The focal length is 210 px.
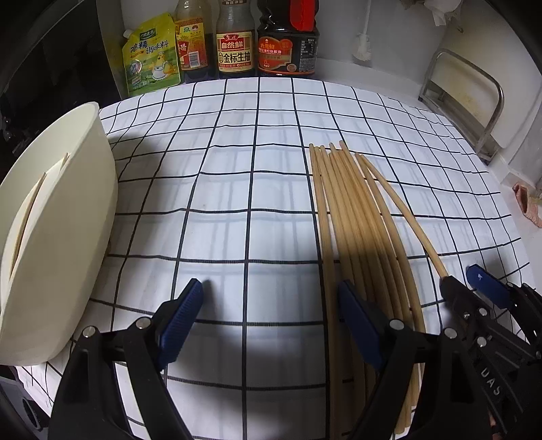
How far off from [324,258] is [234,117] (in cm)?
19.2

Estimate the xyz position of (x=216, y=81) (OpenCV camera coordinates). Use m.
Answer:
(-0.078, -0.212, 0.240)

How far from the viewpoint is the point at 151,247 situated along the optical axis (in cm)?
13.3

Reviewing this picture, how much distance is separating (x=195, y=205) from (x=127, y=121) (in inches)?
9.11

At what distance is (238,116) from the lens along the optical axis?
0.221 meters

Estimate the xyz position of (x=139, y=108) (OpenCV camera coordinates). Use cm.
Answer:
(-20.3, -18.3, 23.4)

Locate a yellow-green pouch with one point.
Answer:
[149,54]

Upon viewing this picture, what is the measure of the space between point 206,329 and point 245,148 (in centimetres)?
15.8

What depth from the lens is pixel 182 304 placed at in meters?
0.087

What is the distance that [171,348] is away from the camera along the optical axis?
0.067 m

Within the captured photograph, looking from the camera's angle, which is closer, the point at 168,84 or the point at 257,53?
the point at 257,53

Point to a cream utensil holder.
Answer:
[58,230]

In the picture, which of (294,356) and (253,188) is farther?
(253,188)

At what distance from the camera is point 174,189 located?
0.530ft

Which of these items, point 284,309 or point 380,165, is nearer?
point 284,309

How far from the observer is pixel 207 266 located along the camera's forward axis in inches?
5.04

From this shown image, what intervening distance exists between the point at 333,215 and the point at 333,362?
0.102 m

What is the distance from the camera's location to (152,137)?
0.672 ft

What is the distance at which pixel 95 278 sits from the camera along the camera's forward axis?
106mm
